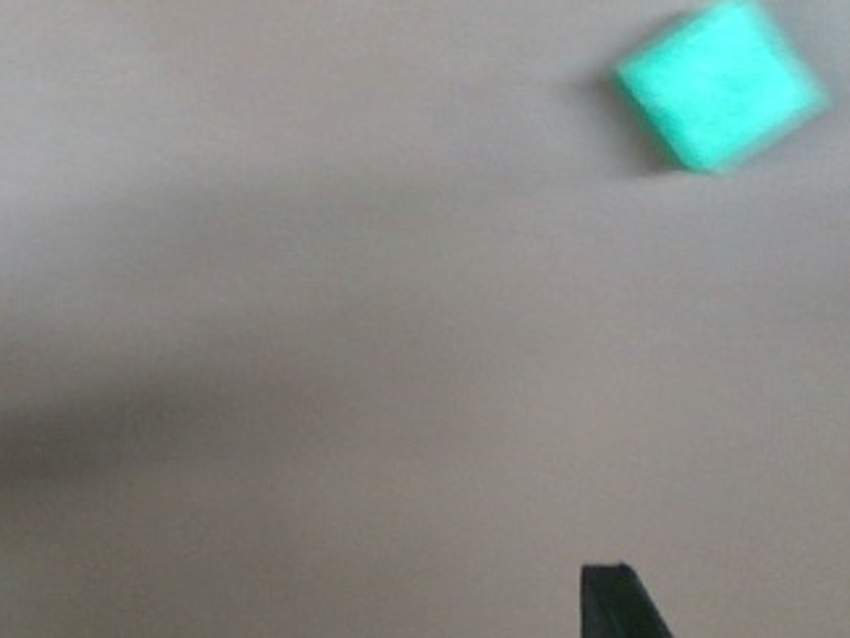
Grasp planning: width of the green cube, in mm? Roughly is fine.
54 millimeters.

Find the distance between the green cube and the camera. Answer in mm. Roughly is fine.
367 millimeters.

